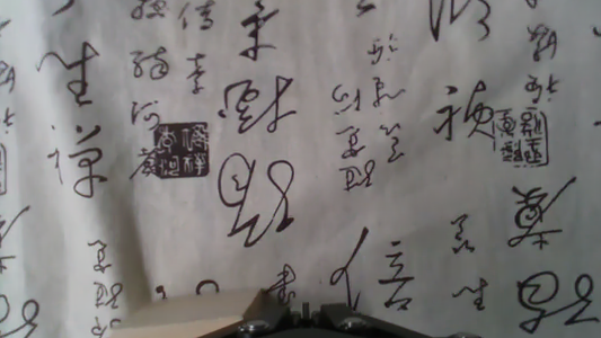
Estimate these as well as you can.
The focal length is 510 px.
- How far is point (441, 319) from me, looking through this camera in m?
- around 0.277 m
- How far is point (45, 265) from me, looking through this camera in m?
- around 0.296 m
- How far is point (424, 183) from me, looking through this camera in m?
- around 0.281 m
